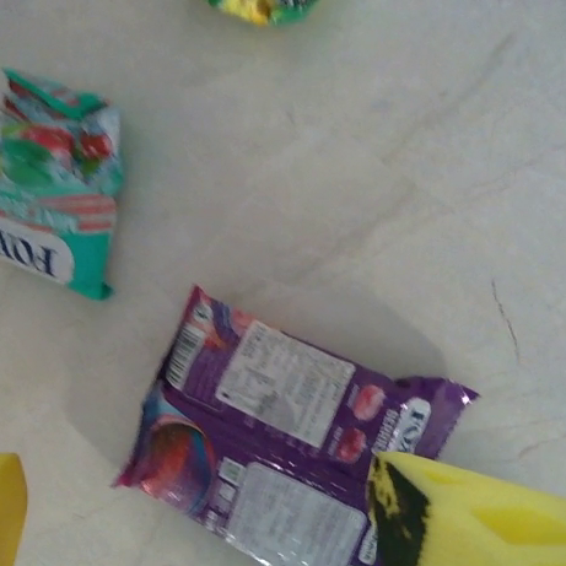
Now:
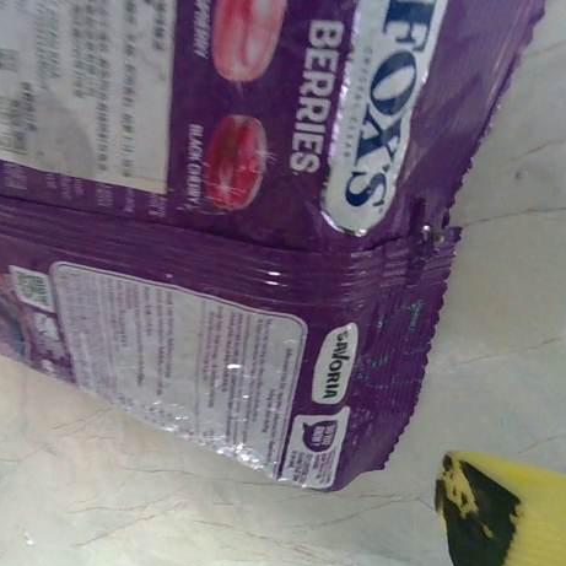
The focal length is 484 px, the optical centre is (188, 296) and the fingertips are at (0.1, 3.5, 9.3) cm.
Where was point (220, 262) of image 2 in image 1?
[336, 482]
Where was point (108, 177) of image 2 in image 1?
[296, 435]
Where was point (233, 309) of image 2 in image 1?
[336, 504]
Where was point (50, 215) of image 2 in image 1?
[262, 441]
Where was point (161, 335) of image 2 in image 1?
[293, 509]
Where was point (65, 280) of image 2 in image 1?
[253, 472]
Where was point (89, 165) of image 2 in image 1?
[289, 428]
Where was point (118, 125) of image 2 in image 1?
[309, 418]
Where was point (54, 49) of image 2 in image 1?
[293, 385]
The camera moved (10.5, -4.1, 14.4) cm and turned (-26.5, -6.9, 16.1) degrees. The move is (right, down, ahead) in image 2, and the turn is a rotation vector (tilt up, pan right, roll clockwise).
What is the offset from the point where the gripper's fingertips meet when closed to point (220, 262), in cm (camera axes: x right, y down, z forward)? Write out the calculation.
Same point in image 1: (336, 482)
Lens distortion: small
Corrected for the turn = (336, 482) rotated by (26.5, 6.9, -16.1) degrees = (409, 199)
Shift in x = 409 - 220 = 189 px
Pixels from centre = 409 - 188 = 221 px
Depth = (focal length * move right - pixels from centre * move ahead) / shift = (484 * 10.5 - 221 * 14.4) / 189 = (5082 - 3182.4) / 189 = 1899.6 / 189 = 10.1 cm
Right of the camera = (x - centre x) * depth / focal length = (220 - 188) * 10.1 / 484 = 0.7 cm
Down from the camera = (y - centre y) * depth / focal length = (262 - 296) * 10.1 / 484 = -0.7 cm
Offset = (right, down, depth) - fingertips = (0.7, -0.7, 10.1) - (0.1, 3.5, 9.3) = (0.6, -4.2, 0.8) cm
Between the fingers? no
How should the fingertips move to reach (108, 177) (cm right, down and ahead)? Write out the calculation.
Same point in image 1: (296, 435)
Lens distortion: small
Corrected for the turn = (296, 435) rotated by (26.5, 6.9, -16.1) degrees = (362, 165)
Shift in x = 362 - 108 = 254 px
Pixels from centre = 362 - 188 = 174 px
Depth = (focal length * move right - pixels from centre * move ahead) / shift = (484 * 10.5 - 174 * 14.4) / 254 = (5082 - 2505.6) / 254 = 2576.4 / 254 = 10.1 cm
Right of the camera = (x - centre x) * depth / focal length = (108 - 188) * 10.1 / 484 = -1.7 cm
Down from the camera = (y - centre y) * depth / focal length = (177 - 296) * 10.1 / 484 = -2.5 cm
Offset = (right, down, depth) - fingertips = (-1.7, -2.5, 10.1) - (0.1, 3.5, 9.3) = (-1.8, -6.0, 0.8) cm
Between the fingers? no
